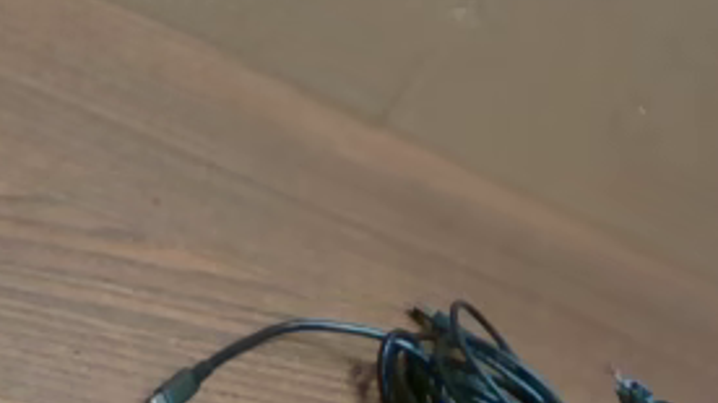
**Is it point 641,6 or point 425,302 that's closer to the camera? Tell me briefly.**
The closer one is point 425,302.

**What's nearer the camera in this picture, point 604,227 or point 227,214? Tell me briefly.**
That would be point 227,214.

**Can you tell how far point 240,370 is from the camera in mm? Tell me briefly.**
Looks like 369 millimeters.

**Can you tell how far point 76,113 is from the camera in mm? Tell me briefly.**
The depth is 442 millimeters.

